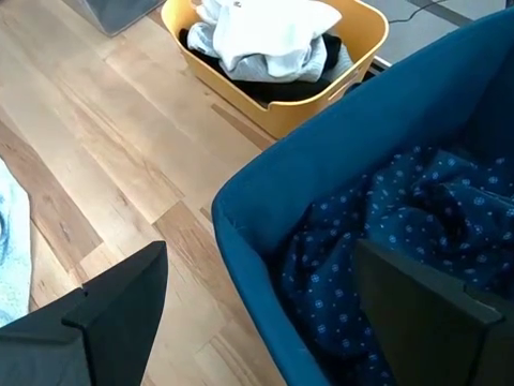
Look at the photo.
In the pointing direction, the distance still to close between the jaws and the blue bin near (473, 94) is 20.4 centimeters.
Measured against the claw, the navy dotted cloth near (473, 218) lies right.
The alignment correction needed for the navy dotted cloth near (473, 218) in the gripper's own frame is 12.3 centimeters right and 2.4 centimeters down.
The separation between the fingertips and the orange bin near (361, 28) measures 31.2 centimeters.
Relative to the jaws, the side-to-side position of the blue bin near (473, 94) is 18.9 centimeters right.
